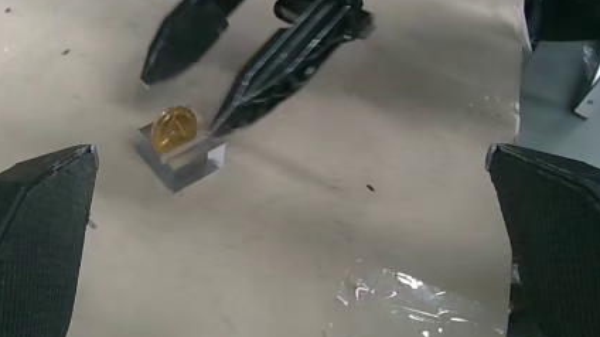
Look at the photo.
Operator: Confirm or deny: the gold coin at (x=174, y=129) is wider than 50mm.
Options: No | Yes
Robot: No
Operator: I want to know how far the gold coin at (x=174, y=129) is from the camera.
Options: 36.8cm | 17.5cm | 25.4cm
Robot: 25.4cm
